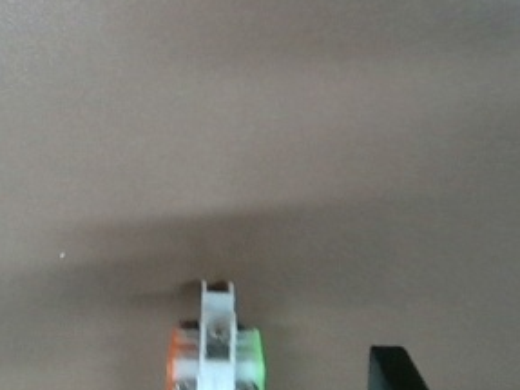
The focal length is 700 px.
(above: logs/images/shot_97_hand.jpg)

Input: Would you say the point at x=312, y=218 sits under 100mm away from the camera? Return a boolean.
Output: False
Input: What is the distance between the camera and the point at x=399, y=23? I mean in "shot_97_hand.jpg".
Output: 226mm
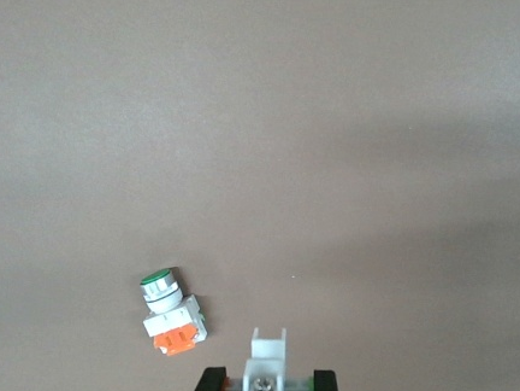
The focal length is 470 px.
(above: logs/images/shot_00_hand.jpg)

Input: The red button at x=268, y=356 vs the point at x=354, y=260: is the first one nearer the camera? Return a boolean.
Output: True
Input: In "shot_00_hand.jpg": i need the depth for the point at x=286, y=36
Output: 353mm
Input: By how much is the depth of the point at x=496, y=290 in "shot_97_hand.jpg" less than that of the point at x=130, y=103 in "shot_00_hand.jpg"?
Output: 114mm
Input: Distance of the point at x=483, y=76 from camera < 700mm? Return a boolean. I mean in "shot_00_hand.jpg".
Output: True
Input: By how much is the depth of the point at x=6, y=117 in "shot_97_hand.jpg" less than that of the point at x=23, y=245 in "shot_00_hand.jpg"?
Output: 171mm
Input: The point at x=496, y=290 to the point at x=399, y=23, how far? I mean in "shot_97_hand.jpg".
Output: 100mm
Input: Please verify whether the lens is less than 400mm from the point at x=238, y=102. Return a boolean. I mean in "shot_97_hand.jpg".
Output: True
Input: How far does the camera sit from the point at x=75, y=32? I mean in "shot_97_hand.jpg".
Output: 217mm
